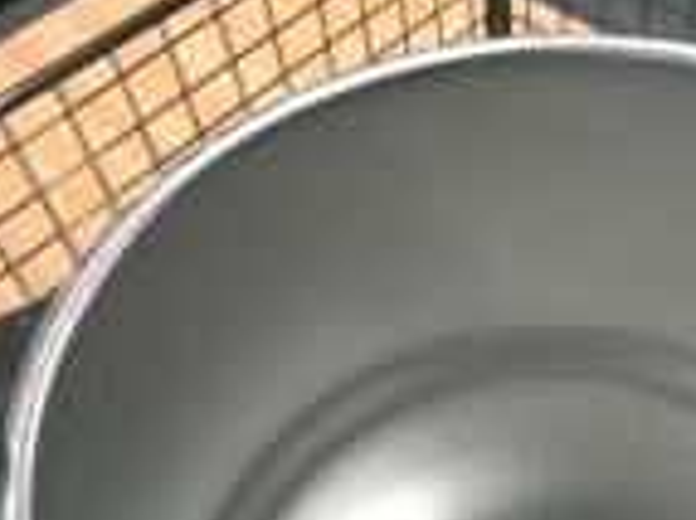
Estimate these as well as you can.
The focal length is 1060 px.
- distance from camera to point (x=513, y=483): 0.12 m
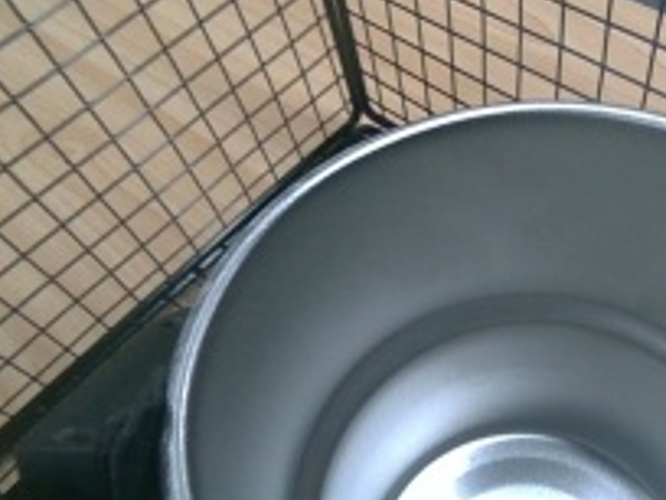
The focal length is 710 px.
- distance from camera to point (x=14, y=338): 0.26 m
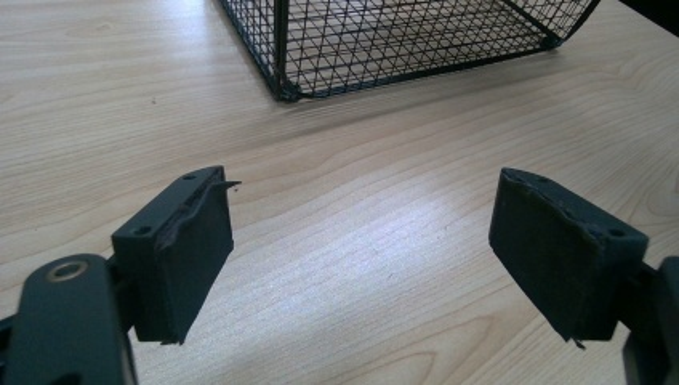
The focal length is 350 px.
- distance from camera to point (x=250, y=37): 0.28 m
